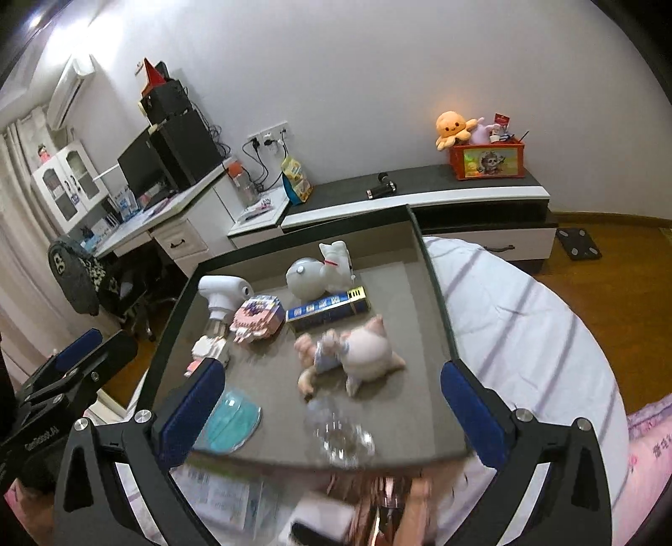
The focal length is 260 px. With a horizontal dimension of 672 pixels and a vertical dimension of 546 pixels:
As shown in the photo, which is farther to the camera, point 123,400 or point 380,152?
point 123,400

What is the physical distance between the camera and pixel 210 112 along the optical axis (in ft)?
3.485

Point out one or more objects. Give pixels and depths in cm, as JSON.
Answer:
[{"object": "striped cloth", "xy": [524, 318], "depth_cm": 17.8}, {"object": "white animal figurine", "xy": [323, 269], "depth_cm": 24.5}, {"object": "blue box", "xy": [327, 308], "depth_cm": 23.7}, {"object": "pale pig figurine", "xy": [356, 349], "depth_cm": 17.8}]

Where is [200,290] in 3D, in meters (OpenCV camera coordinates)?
(-0.153, 0.003, 0.279)

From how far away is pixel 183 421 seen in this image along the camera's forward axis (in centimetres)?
6.8

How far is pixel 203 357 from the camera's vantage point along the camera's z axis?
236 mm

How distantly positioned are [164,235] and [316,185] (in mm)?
838

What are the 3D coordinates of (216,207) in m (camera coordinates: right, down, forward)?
(-0.562, -0.396, 1.142)

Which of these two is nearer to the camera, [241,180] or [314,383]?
[314,383]

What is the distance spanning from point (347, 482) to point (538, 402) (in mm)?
148

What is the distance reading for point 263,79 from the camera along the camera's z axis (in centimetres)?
91.4

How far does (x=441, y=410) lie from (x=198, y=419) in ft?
0.512

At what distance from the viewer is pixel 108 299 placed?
4.336ft

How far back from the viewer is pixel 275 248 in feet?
0.983

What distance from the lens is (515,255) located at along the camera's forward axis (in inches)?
36.53

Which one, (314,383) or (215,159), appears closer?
(314,383)

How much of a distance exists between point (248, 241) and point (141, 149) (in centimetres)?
97.9

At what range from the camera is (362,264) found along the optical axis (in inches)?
11.39
